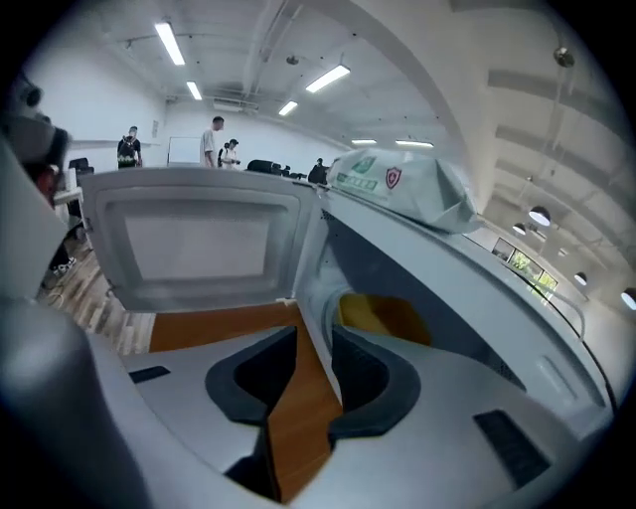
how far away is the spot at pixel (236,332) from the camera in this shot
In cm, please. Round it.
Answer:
23
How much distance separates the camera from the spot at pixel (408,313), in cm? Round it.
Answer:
25
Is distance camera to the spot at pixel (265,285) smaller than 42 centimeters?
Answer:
yep
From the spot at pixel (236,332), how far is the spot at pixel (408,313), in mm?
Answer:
322
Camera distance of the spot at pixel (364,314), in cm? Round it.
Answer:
26
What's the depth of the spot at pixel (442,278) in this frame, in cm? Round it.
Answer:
8
